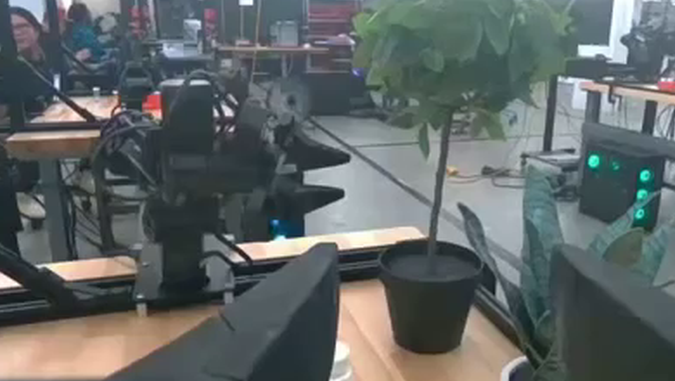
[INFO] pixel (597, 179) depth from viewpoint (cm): 347.5
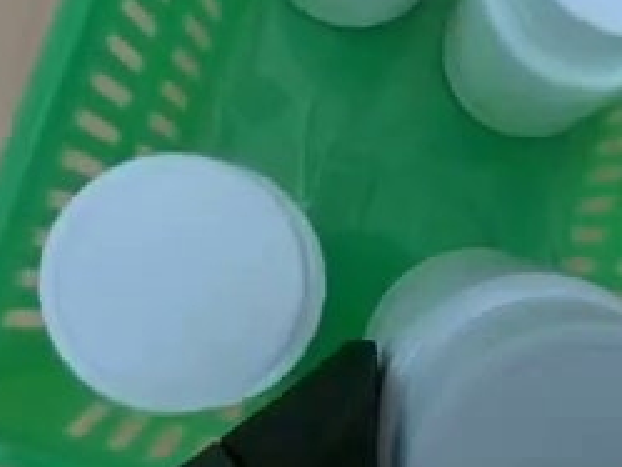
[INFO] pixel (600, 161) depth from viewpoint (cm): 18.0
